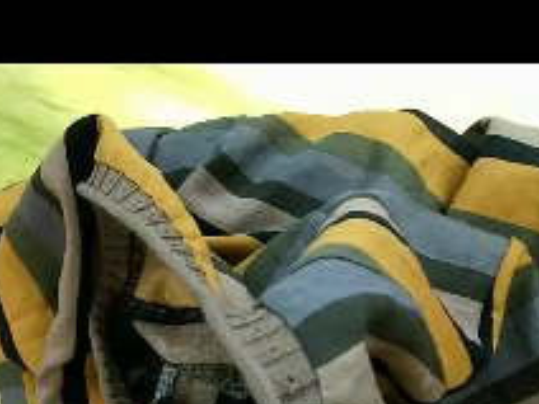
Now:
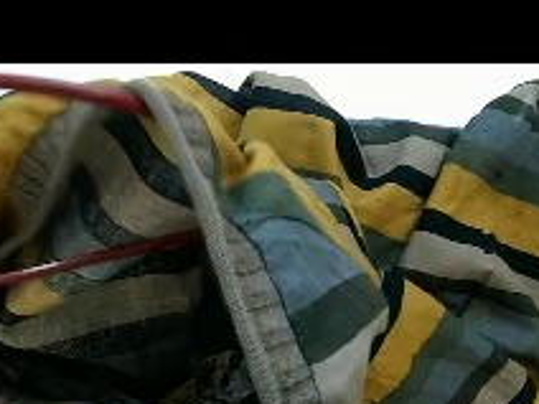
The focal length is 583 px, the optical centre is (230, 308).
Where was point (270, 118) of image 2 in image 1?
[499, 169]
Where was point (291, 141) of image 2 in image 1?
[518, 197]
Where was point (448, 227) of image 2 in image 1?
out of view
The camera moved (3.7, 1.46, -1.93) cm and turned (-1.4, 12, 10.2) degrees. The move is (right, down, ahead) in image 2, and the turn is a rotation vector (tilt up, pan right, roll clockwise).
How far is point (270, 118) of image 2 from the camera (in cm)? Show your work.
Same point in image 1: (499, 169)
Lens distortion: small
With the camera's turn undone = (499, 169) rotated by (1.4, -12, -10.2) degrees = (336, 131)
Shift in x = 336 - 270 = 66 px
Pixels from centre = 336 - 230 = 106 px
Depth = (focal length * move right - pixels from centre * move ahead) / shift = (583 * 3.7 - 106 * (-1.93)) / 66 = (2157.1 - (-204.58)) / 66 = 2361.68 / 66 = 35.8 cm
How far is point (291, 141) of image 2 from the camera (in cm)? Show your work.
Same point in image 1: (518, 197)
Lens distortion: small
With the camera's turn undone = (518, 197) rotated by (1.4, -12, -10.2) degrees = (357, 155)
Shift in x = 357 - 291 = 66 px
Pixels from centre = 357 - 230 = 127 px
Depth = (focal length * move right - pixels from centre * move ahead) / shift = (583 * 3.7 - 127 * (-1.93)) / 66 = (2157.1 - (-245.11)) / 66 = 2402.21 / 66 = 36.4 cm
